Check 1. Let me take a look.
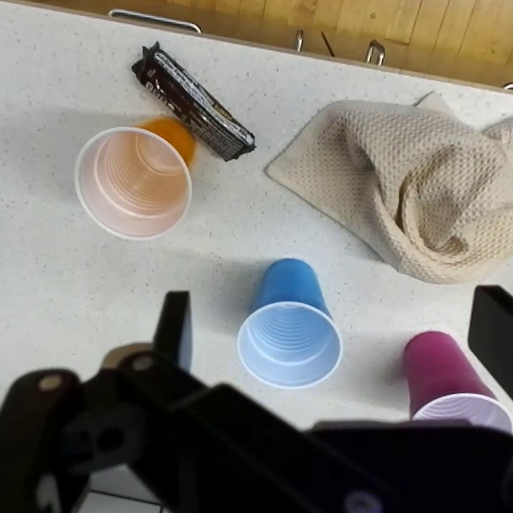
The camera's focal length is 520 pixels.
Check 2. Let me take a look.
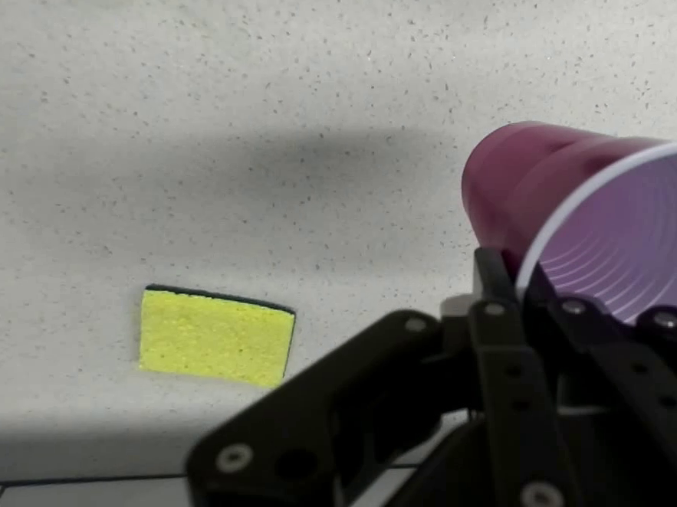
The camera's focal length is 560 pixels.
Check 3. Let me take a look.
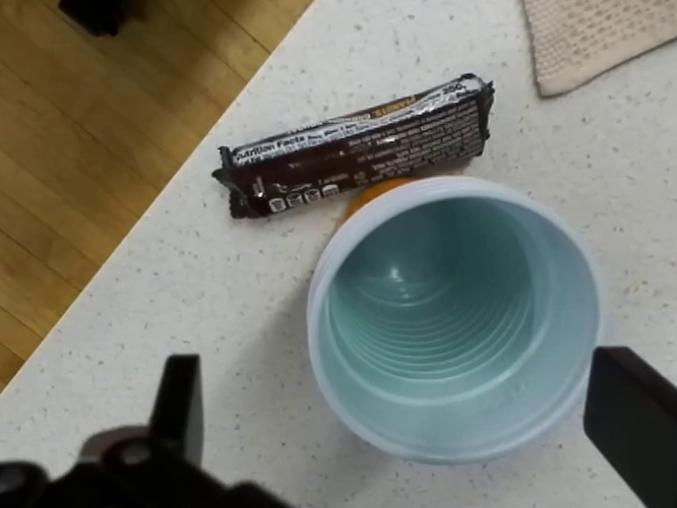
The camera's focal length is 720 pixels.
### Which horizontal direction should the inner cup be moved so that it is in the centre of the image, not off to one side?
left

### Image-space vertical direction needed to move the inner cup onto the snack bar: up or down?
up

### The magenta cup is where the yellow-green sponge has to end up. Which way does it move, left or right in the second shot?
right

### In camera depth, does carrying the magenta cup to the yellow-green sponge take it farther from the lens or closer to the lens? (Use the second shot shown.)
farther

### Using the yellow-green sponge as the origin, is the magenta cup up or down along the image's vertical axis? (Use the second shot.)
up

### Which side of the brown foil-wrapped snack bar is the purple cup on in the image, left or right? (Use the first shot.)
right

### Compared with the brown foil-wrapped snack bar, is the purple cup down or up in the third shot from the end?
down

